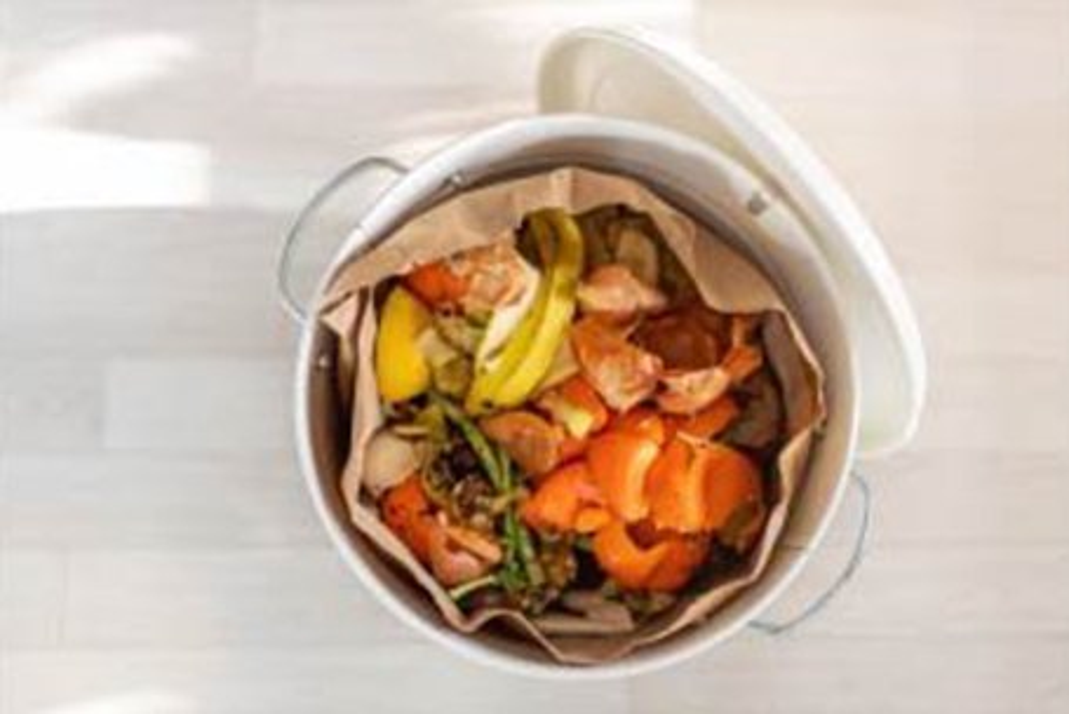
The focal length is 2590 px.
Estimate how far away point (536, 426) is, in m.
1.158
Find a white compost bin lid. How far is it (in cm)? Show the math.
Pixel: (783, 174)
Endpoints: (600, 29), (924, 391)
Size in the image = √((924 − 600)² + (391 − 29)²) = 486 px
Real size ≈ 21.4 cm
Distance from the camera = focal length × real size / size in the image = 2590 × 21.4 / 486 = 114.0 cm
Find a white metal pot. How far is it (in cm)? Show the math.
Pixel: (722, 200)
Endpoints: (304, 473), (844, 200)
Size in the image = √((844 − 304)² + (473 − 200)²) = 605 px
Real size ≈ 26.7 cm
Distance from the camera = focal length × real size / size in the image = 2590 × 26.7 / 605 = 114.3 cm
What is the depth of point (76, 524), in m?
1.258
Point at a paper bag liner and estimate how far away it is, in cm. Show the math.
Pixel: (503, 224)
Endpoints: (358, 257), (795, 492)
Size in the image = √((795 − 358)² + (492 − 257)²) = 496 px
Real size ≈ 21.9 cm
Distance from the camera = focal length × real size / size in the image = 2590 × 21.9 / 496 = 114.4 cm
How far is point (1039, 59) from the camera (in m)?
1.365
